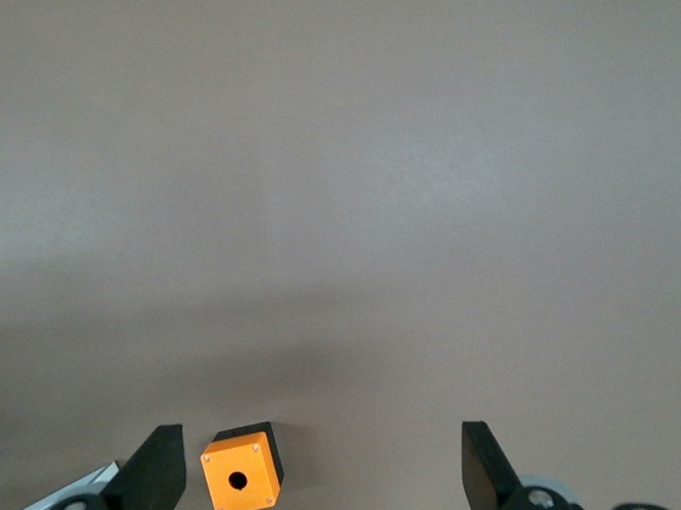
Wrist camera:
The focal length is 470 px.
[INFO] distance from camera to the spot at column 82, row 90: 58.8 centimetres
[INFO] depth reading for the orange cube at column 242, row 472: 55.6 centimetres
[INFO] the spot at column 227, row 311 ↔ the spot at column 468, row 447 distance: 48.8 centimetres
